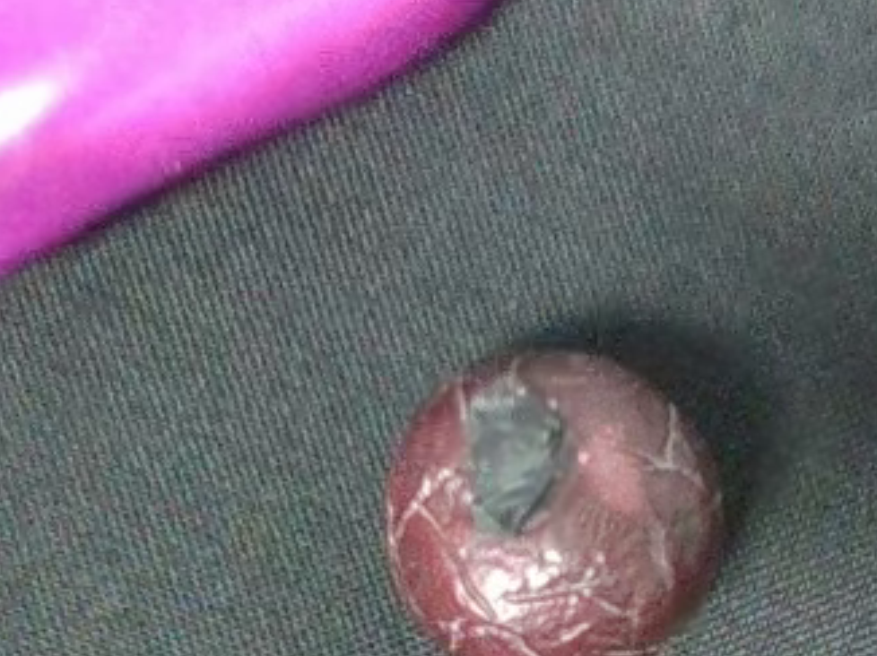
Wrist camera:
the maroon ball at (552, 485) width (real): 2.1 inches
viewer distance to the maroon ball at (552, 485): 9.9 inches
